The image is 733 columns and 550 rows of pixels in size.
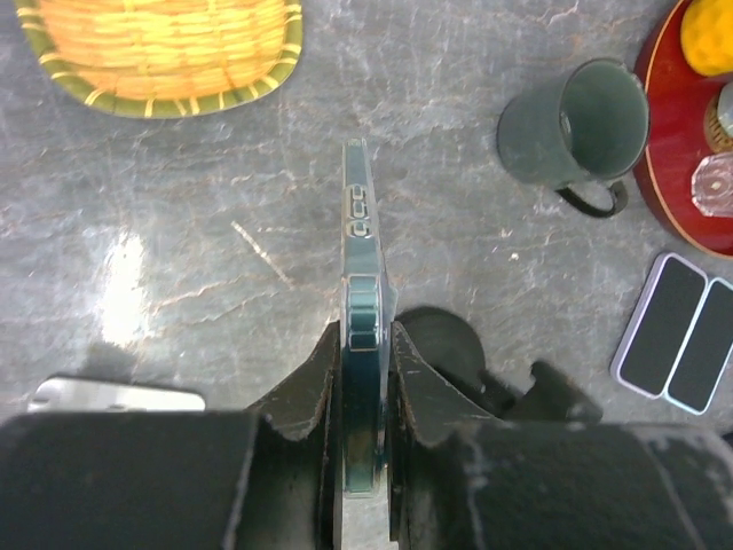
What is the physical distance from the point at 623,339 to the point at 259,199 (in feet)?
1.306

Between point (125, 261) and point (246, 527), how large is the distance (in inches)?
12.86

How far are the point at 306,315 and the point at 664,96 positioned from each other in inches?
16.98

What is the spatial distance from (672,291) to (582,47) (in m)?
0.273

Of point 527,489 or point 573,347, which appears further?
point 573,347

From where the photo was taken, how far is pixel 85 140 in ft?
0.998

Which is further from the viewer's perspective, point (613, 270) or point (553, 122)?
point (613, 270)

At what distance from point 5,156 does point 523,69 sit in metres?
0.413

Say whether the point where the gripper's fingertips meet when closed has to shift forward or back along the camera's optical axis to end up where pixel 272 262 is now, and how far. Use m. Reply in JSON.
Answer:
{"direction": "forward", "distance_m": 0.204}

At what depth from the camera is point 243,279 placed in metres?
0.347

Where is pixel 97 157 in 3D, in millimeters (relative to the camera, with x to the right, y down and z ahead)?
(-190, -82, 308)

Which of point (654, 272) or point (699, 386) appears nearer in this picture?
point (654, 272)

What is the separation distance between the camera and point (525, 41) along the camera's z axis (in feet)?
1.334

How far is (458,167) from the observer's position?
0.397m

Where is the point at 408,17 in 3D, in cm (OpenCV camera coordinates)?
(2.9, -21.4, 36.9)

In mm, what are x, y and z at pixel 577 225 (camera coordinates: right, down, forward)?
(204, -51, 445)

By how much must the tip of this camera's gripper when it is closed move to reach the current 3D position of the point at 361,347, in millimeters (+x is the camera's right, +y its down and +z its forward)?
(-1, -1, -37)

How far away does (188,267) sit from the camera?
0.333m

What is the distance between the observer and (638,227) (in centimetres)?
47.1

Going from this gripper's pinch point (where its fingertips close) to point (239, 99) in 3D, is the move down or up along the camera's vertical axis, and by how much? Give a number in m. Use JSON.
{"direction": "up", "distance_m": 0.138}

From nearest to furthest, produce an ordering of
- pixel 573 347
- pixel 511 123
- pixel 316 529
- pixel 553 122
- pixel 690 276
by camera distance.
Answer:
pixel 316 529
pixel 553 122
pixel 511 123
pixel 573 347
pixel 690 276

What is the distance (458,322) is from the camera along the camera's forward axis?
1.316ft

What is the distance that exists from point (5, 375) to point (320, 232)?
240 millimetres

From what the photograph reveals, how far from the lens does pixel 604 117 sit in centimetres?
37.8

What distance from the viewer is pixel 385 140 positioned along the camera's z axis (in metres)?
0.373

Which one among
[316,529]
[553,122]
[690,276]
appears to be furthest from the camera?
[690,276]

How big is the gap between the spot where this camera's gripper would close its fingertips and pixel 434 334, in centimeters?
24.7
